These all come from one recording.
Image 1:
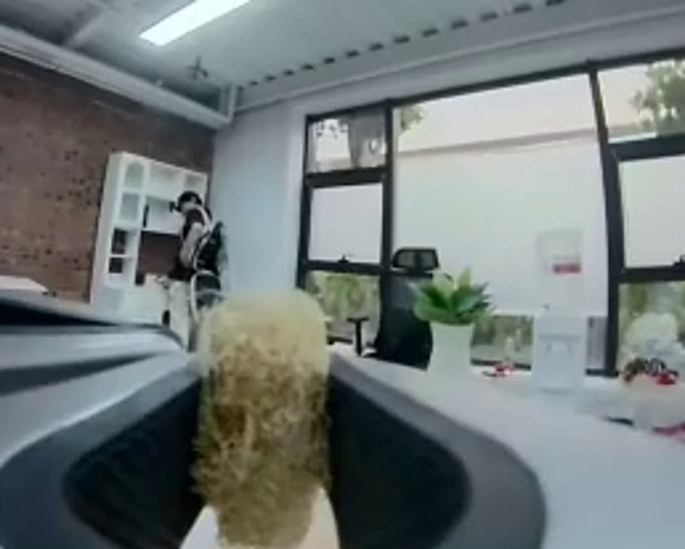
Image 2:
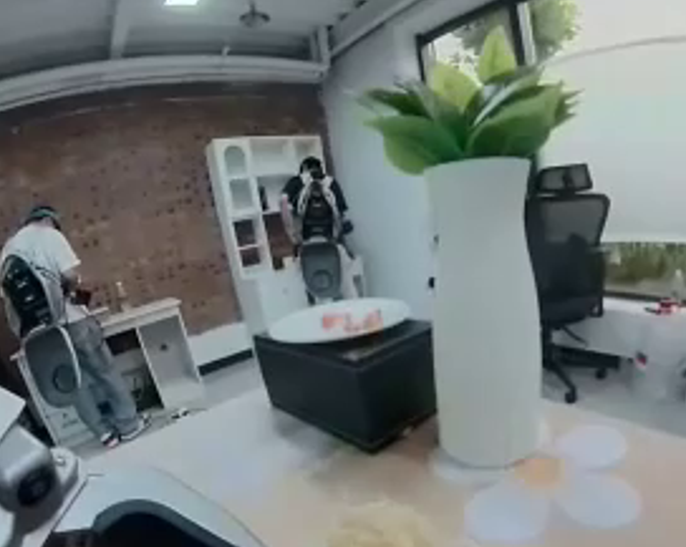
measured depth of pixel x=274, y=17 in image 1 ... 2.6 m
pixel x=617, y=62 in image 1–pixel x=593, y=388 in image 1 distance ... 2.3 m
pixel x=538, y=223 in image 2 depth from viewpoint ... 2.2 m
